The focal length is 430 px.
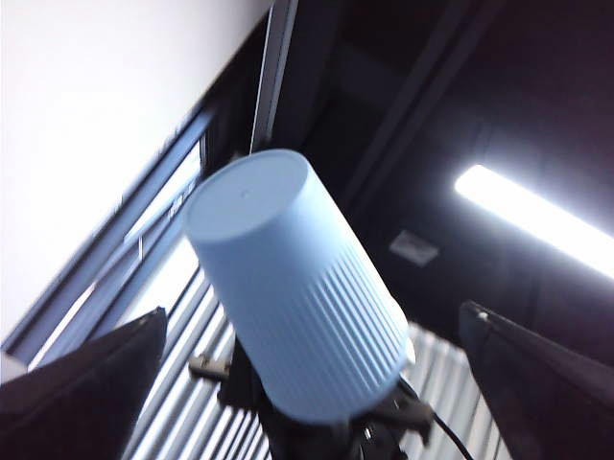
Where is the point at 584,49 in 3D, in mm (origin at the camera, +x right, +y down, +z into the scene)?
(1010, -678, 1629)

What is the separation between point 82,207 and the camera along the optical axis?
120.8 cm

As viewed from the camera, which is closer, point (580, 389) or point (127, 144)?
point (580, 389)

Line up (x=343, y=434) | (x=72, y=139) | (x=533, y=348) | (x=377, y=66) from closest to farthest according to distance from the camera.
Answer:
(x=533, y=348), (x=343, y=434), (x=72, y=139), (x=377, y=66)

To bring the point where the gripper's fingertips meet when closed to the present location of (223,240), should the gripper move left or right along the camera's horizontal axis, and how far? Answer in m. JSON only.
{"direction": "left", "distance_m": 0.039}

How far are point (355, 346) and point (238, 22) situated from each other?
1.484 metres

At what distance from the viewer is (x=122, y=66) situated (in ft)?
3.376

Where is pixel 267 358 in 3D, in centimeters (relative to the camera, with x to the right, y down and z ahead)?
(-2.3, 6.2, 20.9)

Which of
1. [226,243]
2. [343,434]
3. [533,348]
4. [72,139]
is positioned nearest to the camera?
[533,348]

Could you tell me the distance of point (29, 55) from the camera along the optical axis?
0.764 meters

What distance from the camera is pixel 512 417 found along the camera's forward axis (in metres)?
0.106

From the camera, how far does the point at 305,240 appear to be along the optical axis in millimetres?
190

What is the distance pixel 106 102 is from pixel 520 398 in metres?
1.149

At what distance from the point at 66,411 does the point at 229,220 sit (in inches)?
4.62

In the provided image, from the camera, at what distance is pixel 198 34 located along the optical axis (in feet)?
4.116

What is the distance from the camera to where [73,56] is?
2.839 feet

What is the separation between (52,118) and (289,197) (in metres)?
0.927

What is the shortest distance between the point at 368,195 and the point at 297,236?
2.536m

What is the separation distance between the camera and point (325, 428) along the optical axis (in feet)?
0.847

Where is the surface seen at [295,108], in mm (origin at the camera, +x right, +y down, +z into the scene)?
(-115, -733, 2616)

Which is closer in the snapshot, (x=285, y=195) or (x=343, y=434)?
(x=285, y=195)

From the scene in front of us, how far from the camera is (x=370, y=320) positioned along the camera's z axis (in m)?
0.202

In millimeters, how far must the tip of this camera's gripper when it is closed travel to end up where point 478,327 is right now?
47

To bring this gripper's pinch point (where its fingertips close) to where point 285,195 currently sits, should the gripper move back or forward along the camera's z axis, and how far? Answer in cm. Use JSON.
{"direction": "forward", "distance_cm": 6.2}

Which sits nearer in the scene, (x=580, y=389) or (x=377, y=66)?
(x=580, y=389)

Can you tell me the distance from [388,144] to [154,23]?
1.480 meters

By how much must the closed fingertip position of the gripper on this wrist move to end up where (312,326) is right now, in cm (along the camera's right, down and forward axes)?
(-0.1, 1.6, 6.3)
